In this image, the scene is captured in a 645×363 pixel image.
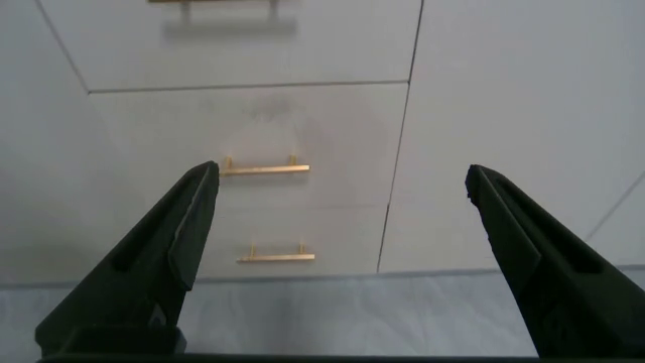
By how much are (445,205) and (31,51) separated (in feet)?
2.047

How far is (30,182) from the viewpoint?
0.511 metres

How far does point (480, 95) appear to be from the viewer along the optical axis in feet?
1.422

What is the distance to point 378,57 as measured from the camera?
38.9 cm

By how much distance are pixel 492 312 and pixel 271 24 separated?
0.710 m

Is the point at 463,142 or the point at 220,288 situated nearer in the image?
the point at 463,142

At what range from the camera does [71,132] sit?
1.460 feet

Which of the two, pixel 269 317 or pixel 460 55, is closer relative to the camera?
pixel 460 55

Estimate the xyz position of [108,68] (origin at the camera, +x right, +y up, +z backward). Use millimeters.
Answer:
(-247, 131, -382)

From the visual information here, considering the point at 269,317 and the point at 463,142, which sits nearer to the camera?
the point at 463,142

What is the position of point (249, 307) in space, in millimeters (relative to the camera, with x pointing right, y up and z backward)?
(-163, -292, -759)

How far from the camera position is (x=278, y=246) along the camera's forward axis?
26.03 inches

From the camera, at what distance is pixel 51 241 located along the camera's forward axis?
2.060 ft

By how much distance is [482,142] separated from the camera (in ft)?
1.619

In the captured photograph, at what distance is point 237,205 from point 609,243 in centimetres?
82.8

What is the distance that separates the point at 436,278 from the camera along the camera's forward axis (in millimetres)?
770

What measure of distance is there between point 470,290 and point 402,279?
149 mm

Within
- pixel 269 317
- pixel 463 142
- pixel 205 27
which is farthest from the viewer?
pixel 269 317

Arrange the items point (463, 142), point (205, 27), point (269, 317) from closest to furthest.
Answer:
point (205, 27)
point (463, 142)
point (269, 317)

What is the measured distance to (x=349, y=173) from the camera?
52.3 cm

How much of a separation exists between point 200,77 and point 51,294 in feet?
2.604

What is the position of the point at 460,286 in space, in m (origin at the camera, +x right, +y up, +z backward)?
(0.319, -0.243, -0.748)

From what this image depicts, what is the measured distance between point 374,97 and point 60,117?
0.409 m
